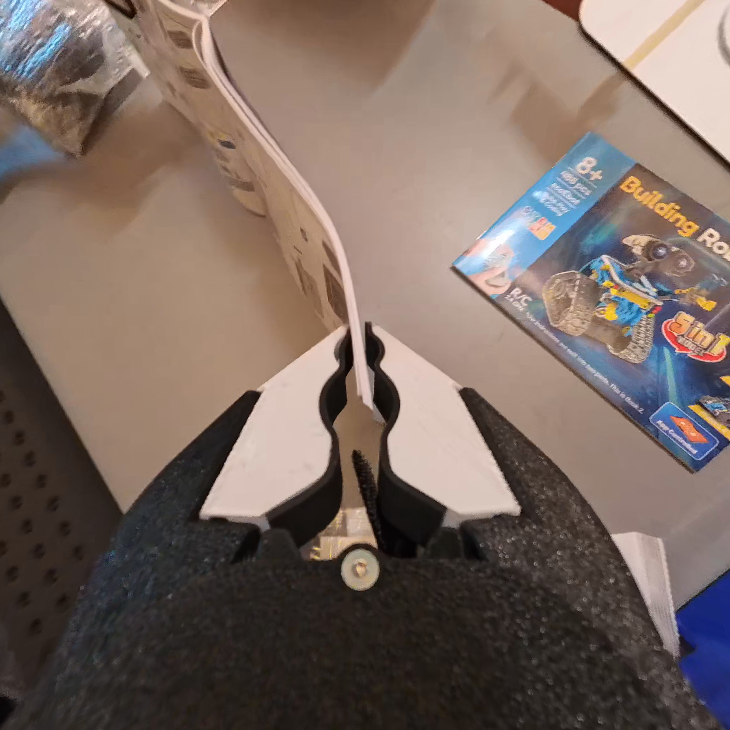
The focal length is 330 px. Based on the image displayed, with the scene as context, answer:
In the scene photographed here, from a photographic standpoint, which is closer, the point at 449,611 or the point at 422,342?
the point at 449,611

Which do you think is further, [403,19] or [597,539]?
[403,19]

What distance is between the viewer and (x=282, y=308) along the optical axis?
0.823 ft

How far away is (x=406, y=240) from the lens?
0.781 feet

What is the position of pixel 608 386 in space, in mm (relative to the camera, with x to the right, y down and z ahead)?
(148, 13, 199)

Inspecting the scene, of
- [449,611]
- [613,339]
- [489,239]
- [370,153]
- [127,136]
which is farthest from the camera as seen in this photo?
[127,136]

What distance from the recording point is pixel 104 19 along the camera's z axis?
283mm

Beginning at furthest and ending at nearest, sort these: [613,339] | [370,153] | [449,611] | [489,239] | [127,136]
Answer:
[127,136]
[370,153]
[489,239]
[613,339]
[449,611]

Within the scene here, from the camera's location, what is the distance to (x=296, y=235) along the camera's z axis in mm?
167

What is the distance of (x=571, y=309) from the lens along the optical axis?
0.209 metres

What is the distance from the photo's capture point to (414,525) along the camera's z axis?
7.2cm

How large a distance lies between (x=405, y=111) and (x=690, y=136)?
0.190 m

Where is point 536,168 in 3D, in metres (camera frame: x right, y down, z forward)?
(0.120, -0.137, 0.227)

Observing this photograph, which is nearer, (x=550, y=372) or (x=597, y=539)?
(x=597, y=539)

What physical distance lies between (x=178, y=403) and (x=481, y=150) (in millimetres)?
298

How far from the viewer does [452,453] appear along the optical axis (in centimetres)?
7.6

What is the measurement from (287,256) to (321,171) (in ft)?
0.281

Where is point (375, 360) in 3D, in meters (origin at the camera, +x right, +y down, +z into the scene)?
(0.004, -0.002, 0.126)

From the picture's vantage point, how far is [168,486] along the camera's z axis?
0.227 feet

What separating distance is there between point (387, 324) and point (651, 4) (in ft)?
0.932

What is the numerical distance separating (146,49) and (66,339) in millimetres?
237

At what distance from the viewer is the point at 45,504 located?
0.805ft

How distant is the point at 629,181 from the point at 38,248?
1.612ft
